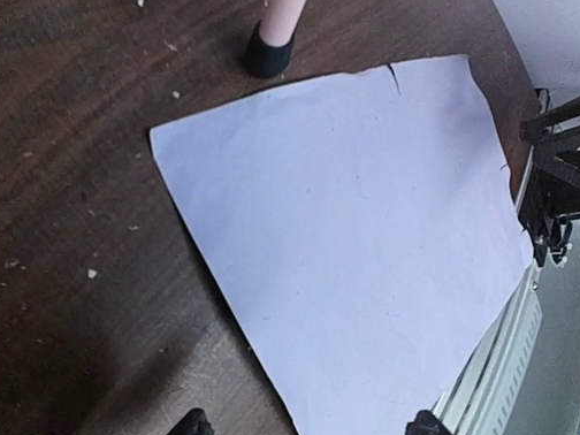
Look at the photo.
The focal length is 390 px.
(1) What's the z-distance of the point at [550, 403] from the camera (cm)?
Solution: The camera is separated from the point at [550, 403] by 37.1 cm.
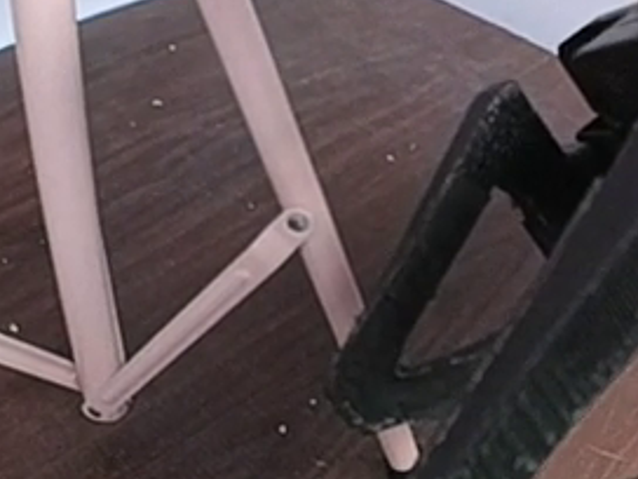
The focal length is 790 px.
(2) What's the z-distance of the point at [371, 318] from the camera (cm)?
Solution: The camera is separated from the point at [371, 318] by 16.0 cm.
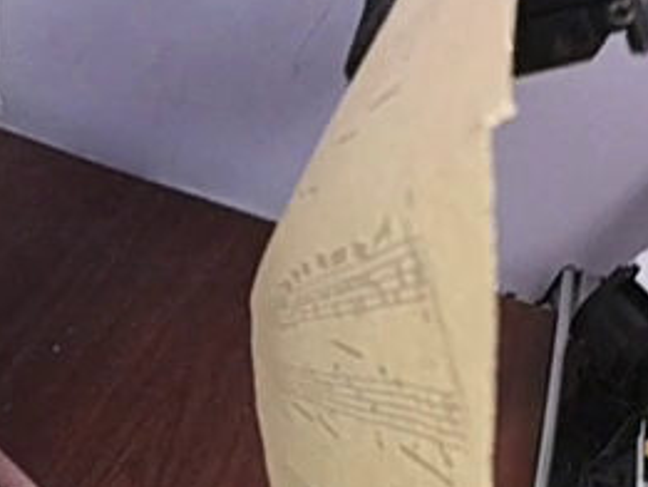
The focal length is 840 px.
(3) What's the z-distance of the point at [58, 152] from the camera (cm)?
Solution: The camera is separated from the point at [58, 152] by 86.6 cm.
